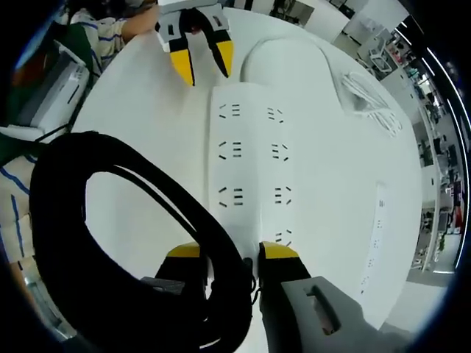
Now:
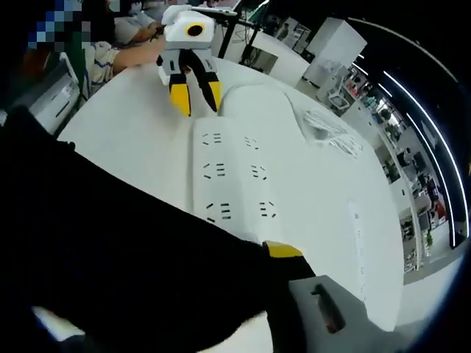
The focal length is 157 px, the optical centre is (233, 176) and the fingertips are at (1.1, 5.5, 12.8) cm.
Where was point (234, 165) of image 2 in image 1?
[252, 144]
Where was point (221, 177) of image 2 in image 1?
[237, 158]
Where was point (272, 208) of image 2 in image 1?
[289, 194]
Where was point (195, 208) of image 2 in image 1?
[209, 190]
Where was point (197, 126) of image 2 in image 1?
[214, 95]
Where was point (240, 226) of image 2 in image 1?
[250, 215]
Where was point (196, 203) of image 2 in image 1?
[210, 185]
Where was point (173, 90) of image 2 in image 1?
[172, 59]
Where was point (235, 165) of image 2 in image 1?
[253, 145]
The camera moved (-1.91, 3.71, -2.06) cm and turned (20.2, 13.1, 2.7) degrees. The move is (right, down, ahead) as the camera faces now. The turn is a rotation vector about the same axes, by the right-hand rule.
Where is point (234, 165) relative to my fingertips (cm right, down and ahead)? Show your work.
Match in image 1: (252, 144)
Lens distortion: small
With the camera's turn undone = (252, 144) rotated by (-20.2, -13.1, -2.7) degrees = (215, 200)
Shift in y = 200 - 165 = 35 px
Pixels from centre = 200 - 176 = 24 px
Depth = (focal length * move down - pixels from centre * move ahead) / shift = (157 * 3.71 - 24 * (-2.06)) / 35 = (582.47 - (-49.44)) / 35 = 631.91 / 35 = 18.1 cm
Right of the camera = (x - centre x) * depth / focal length = (234 - 233) * 18.1 / 157 = 0.1 cm
Down from the camera = (y - centre y) * depth / focal length = (165 - 176) * 18.1 / 157 = -1.3 cm
From the fingertips = (right, down, depth) - fingertips = (0.1, -1.3, 18.1) - (1.1, 5.5, 12.8) = (-1.0, -6.8, 5.3) cm
Is that point where the fingertips would close? no
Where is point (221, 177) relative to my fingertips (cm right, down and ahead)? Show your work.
Match in image 1: (237, 158)
Lens distortion: small
With the camera's turn undone = (237, 158) rotated by (-20.2, -13.1, -2.7) degrees = (200, 215)
Shift in y = 215 - 177 = 38 px
Pixels from centre = 215 - 176 = 39 px
Depth = (focal length * move down - pixels from centre * move ahead) / shift = (157 * 3.71 - 39 * (-2.06)) / 38 = (582.47 - (-80.34)) / 38 = 662.81 / 38 = 17.4 cm
Right of the camera = (x - centre x) * depth / focal length = (221 - 233) * 17.4 / 157 = -1.3 cm
Down from the camera = (y - centre y) * depth / focal length = (177 - 176) * 17.4 / 157 = 0.1 cm
From the fingertips = (right, down, depth) - fingertips = (-1.3, 0.1, 17.4) - (1.1, 5.5, 12.8) = (-2.4, -5.4, 4.6) cm
Is that point where the fingertips would close? no
